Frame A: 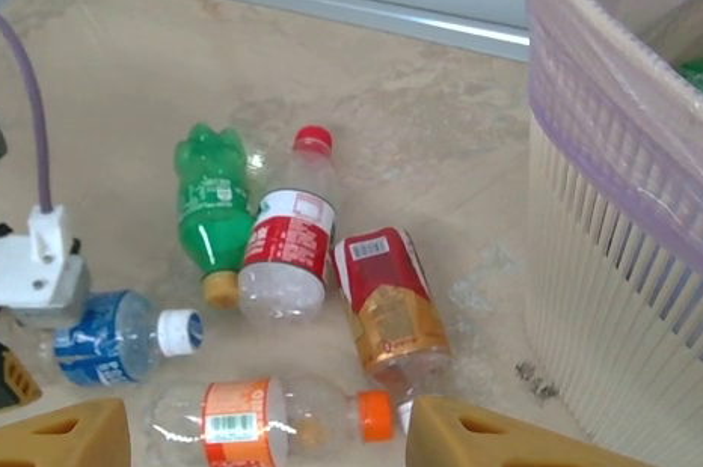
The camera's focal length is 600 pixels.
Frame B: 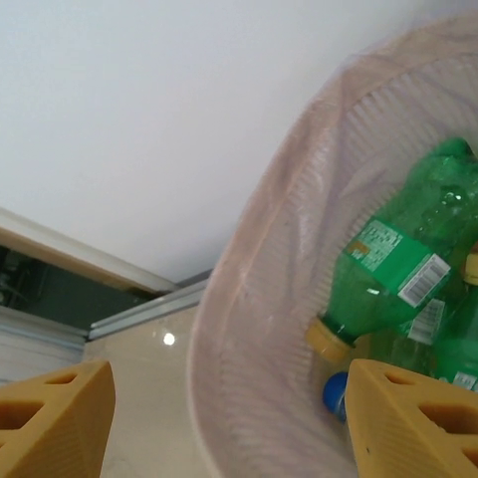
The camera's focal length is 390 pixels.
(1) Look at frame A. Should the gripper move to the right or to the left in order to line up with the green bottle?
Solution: left
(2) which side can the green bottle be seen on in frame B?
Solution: right
